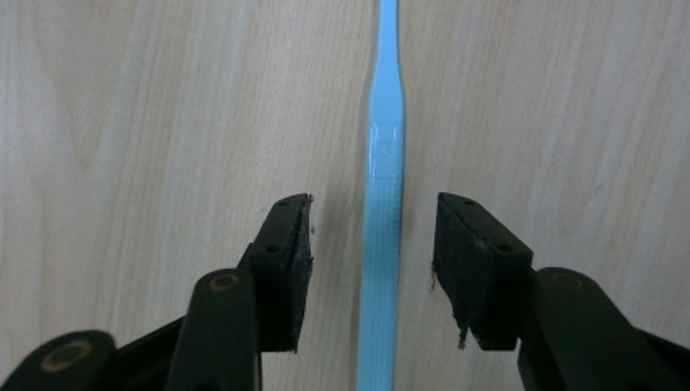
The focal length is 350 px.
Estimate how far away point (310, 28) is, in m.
0.123
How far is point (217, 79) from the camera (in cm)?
12.6
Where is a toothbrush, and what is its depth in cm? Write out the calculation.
Position in the image: (376, 287)
Edges: (364, 194), (401, 196)
Size in the image = sqrt((401 - 364)**2 + (196 - 194)**2) = 37 px
True size ~ 1.3 cm
Distance = focal length * true size / size in the image = 350 * 1.3 / 37 = 12.3 cm
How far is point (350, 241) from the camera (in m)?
0.128
